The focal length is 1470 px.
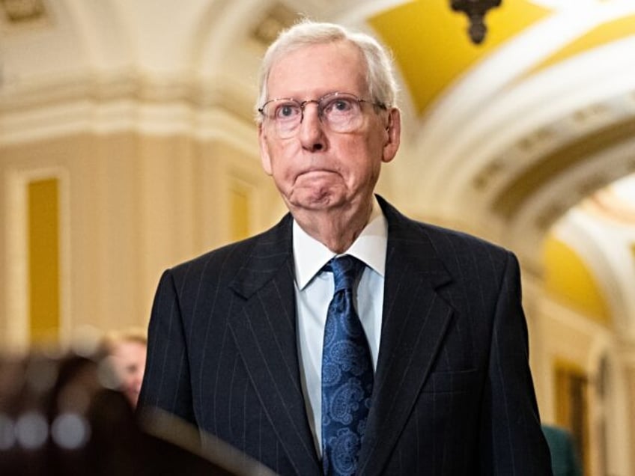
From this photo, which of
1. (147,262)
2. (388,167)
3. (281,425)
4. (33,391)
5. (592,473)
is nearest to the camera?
(33,391)

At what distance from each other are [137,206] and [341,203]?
315 inches

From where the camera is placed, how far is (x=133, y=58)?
10.5 m

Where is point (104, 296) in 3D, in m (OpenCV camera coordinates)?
(-1.50, 0.41, 10.32)

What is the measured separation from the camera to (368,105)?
8.84 feet

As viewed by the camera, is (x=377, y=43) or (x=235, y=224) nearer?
(x=377, y=43)

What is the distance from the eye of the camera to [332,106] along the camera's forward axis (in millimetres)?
2615

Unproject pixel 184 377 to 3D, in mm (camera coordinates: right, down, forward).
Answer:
(-235, 247, 2590)

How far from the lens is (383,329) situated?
8.34 ft

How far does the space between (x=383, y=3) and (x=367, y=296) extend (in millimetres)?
10100

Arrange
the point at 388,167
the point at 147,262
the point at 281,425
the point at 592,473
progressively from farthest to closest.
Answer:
the point at 592,473 → the point at 388,167 → the point at 147,262 → the point at 281,425

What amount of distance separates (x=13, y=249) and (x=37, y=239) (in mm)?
185

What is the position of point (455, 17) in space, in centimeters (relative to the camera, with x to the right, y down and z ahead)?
(126, -201, 1334)

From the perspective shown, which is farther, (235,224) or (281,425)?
(235,224)

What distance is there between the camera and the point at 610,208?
23594 millimetres

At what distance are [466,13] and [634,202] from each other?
1661 cm

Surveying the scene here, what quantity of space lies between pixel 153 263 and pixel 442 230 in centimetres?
778

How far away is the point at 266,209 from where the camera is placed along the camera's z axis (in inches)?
467

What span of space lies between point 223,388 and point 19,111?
862cm

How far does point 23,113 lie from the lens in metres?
10.8

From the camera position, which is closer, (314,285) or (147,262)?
(314,285)

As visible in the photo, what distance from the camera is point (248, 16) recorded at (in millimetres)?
11117

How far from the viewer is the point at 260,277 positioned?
2.66 meters
